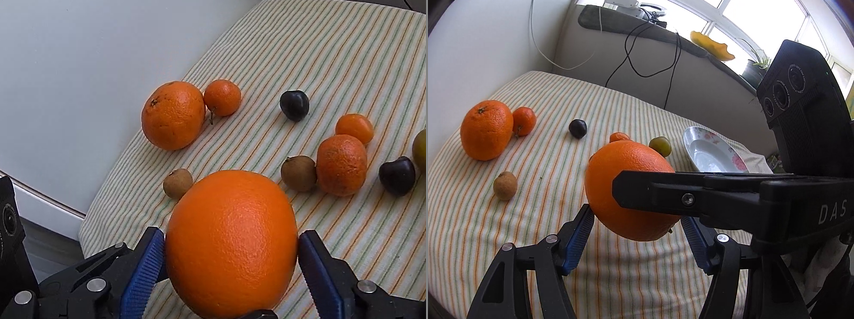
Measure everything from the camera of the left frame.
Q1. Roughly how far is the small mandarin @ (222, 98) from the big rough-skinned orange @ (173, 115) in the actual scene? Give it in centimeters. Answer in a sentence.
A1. Measured point to point, the small mandarin @ (222, 98) and the big rough-skinned orange @ (173, 115) are 4.9 centimeters apart.

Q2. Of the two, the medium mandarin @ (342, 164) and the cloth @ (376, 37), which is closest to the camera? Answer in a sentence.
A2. Of the cloth @ (376, 37) and the medium mandarin @ (342, 164), the one nearer the lens is the medium mandarin.

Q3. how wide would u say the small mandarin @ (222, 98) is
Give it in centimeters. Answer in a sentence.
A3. The span of the small mandarin @ (222, 98) from edge to edge is 3.7 centimeters.

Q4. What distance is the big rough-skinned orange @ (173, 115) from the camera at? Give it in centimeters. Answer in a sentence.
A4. In camera coordinates, the big rough-skinned orange @ (173, 115) has a depth of 23.3 centimeters.

